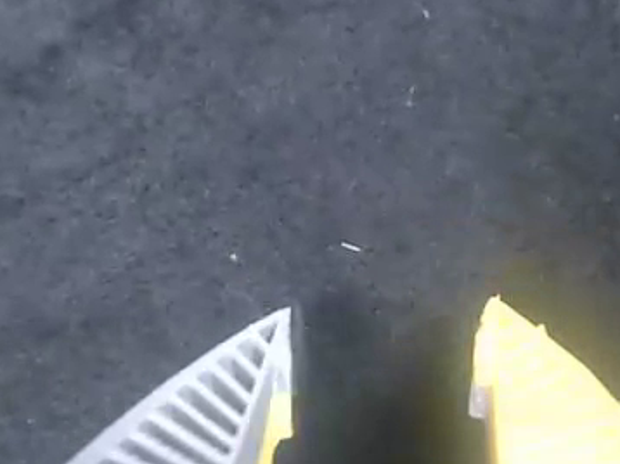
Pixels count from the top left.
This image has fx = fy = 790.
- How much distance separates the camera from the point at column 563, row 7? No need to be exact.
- That's 0.12 m.
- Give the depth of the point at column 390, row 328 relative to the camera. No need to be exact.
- The camera is 0.13 m from the point at column 390, row 328.
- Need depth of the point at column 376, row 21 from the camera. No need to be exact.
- Estimated at 0.12 m.
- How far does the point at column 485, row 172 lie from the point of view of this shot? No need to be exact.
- 0.13 m or so.
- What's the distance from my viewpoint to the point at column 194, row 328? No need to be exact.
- Approximately 0.13 m.
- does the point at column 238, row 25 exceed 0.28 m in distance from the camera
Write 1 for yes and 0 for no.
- 0
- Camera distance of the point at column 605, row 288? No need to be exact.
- 0.13 m from the camera.
